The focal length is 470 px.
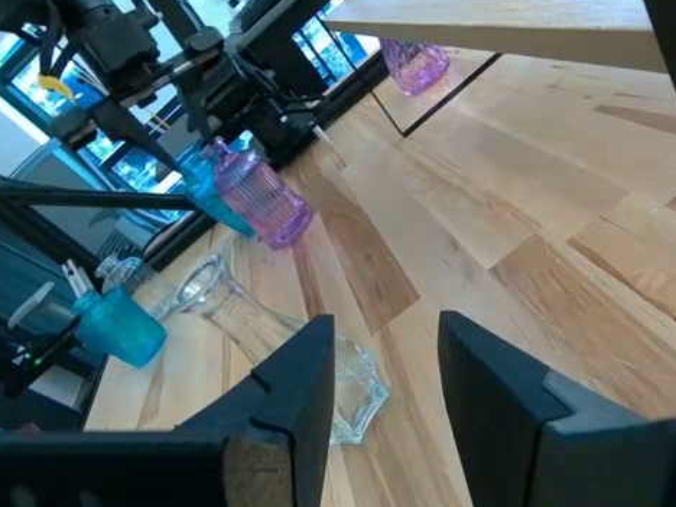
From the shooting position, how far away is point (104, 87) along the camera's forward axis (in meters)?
0.441

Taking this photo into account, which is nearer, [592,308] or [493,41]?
[493,41]

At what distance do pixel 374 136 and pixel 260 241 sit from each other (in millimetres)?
189

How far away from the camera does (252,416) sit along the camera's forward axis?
0.061 m

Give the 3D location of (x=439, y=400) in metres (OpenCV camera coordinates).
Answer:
(0.056, 0.080, 0.254)

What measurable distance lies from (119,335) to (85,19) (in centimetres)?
32.0

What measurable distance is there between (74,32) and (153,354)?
342 millimetres

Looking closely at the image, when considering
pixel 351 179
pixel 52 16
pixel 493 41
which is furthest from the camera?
pixel 351 179

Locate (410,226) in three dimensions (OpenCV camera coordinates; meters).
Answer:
(0.060, -0.023, 0.387)

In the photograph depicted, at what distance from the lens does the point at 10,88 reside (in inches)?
116.78

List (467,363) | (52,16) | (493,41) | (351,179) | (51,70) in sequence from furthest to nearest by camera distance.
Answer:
1. (351,179)
2. (51,70)
3. (52,16)
4. (493,41)
5. (467,363)

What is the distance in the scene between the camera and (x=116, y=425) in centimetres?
48.9

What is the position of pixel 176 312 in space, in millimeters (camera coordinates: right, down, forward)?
(-203, 75, 591)

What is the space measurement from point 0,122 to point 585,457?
3.746m

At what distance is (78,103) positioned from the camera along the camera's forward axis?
0.433m

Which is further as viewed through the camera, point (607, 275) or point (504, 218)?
point (504, 218)

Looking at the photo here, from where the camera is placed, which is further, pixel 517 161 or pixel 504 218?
pixel 517 161

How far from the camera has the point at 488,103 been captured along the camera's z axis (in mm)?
442

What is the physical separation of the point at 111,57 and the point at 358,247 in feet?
0.911

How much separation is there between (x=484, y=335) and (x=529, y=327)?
0.177m

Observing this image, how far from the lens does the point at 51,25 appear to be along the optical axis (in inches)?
15.80

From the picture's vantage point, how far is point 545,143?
346 millimetres

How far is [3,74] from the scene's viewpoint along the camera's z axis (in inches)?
115.27
